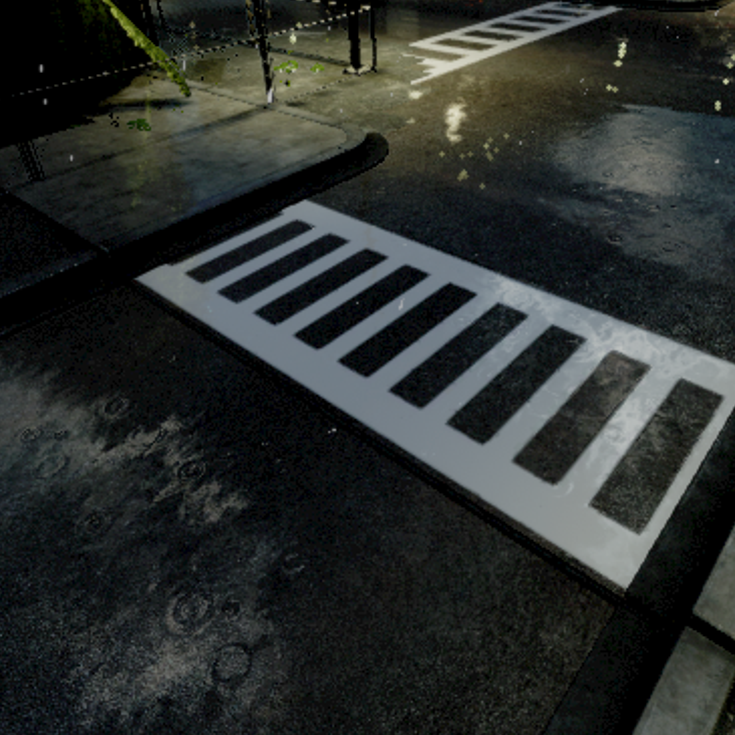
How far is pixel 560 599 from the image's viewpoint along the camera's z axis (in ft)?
15.1

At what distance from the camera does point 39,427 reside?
20.8 feet

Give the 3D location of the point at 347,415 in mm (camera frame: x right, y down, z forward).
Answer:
(-165, 393, 6116)

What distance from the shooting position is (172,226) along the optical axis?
8.78 meters

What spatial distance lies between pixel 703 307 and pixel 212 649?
19.0 feet

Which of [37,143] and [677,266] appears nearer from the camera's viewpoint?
[677,266]

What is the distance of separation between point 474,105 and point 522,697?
11.5 metres

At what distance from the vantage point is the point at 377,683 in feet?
14.3

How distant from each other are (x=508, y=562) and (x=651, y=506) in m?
1.24

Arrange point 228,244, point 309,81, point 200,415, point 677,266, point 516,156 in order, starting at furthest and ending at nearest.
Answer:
point 309,81 > point 516,156 > point 228,244 > point 677,266 > point 200,415

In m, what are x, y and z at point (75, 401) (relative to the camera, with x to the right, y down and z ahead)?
(-2.79, 0.26, 6.58)

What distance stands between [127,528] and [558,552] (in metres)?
3.27

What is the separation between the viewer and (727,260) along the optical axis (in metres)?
7.59

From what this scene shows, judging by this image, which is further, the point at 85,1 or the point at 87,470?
the point at 85,1

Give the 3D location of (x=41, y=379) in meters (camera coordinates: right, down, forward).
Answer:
(-3.27, 0.05, 6.89)

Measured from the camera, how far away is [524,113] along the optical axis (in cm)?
1224

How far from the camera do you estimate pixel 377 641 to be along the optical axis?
14.9 feet

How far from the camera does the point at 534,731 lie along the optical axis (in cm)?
405

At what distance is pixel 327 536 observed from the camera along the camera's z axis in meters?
5.16

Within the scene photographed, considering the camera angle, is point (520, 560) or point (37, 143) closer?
point (520, 560)

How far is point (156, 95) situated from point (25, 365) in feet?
29.8

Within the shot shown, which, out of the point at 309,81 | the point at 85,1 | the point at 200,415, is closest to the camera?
the point at 200,415

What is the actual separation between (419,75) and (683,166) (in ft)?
24.3
